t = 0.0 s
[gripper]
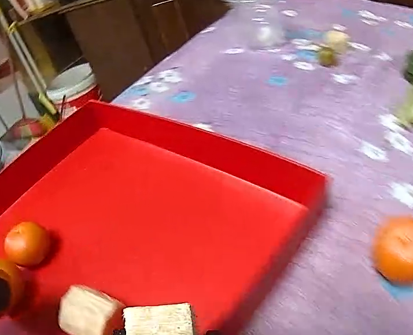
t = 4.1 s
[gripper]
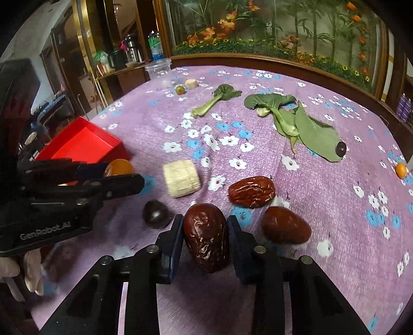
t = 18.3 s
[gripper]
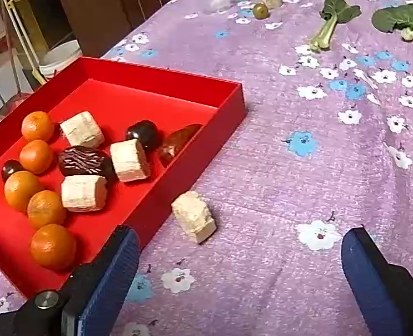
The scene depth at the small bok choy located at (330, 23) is 38.3 cm.
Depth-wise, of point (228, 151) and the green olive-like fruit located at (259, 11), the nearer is point (228, 151).
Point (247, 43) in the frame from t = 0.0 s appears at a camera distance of 46.1 cm.
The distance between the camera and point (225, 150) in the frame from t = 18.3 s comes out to 28.0 cm.
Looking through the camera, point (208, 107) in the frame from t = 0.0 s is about 35.4 cm away.
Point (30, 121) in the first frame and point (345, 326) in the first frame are 229.7 cm apart.
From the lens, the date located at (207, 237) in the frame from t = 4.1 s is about 9.8 cm away.
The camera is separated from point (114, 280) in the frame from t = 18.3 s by 9.1 cm.
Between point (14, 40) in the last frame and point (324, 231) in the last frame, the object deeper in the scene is point (14, 40) in the last frame.
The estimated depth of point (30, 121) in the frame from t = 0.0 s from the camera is 208.5 cm.
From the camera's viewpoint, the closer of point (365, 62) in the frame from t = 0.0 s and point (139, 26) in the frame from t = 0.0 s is point (365, 62) in the frame from t = 0.0 s.
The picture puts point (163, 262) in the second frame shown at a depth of 7.1 cm.
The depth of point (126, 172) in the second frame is 13.8 cm.
